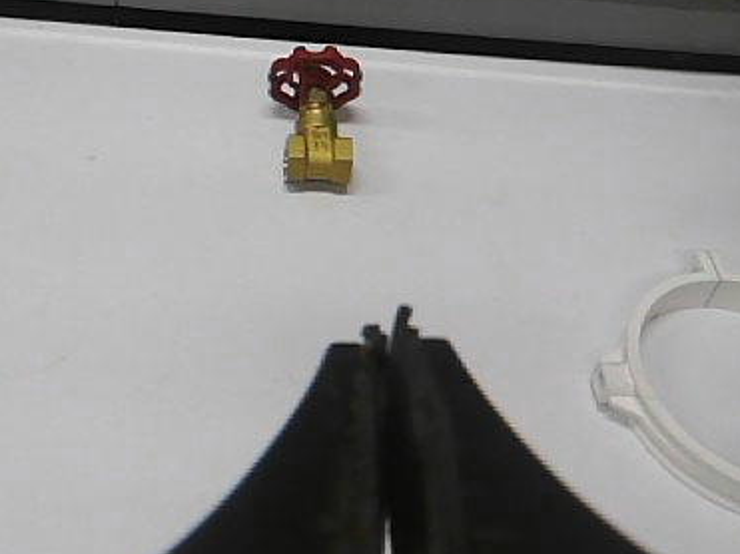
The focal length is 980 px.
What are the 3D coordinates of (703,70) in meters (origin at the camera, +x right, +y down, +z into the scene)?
(0.224, -0.138, 0.646)

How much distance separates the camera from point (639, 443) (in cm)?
43.5

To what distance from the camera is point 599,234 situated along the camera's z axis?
1.709ft

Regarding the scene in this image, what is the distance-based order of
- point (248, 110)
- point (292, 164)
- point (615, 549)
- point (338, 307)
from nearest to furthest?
point (615, 549)
point (338, 307)
point (292, 164)
point (248, 110)

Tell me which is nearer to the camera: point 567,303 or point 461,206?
point 567,303

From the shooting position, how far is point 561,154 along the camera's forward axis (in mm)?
561

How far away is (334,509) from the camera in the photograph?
8.6 cm

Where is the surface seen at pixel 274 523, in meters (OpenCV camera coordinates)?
(-0.008, 0.020, 0.084)

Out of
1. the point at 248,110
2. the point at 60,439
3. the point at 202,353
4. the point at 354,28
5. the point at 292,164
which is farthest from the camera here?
the point at 354,28

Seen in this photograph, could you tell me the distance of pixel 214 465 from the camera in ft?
1.300

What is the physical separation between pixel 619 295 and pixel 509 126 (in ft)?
0.436

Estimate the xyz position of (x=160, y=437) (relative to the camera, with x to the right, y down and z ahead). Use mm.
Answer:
(-83, 63, 401)

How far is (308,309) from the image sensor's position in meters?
0.456

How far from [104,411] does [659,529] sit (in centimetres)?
22.9

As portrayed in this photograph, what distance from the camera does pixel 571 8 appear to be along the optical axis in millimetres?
601

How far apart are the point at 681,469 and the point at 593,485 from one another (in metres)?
0.039

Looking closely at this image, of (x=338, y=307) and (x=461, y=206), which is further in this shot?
(x=461, y=206)

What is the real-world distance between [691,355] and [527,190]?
0.410 ft

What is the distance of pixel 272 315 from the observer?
0.451 meters

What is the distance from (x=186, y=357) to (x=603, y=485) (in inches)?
7.23

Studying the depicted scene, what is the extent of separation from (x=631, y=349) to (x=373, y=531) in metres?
0.379

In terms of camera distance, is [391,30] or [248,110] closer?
[248,110]

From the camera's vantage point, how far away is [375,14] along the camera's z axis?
0.595 metres
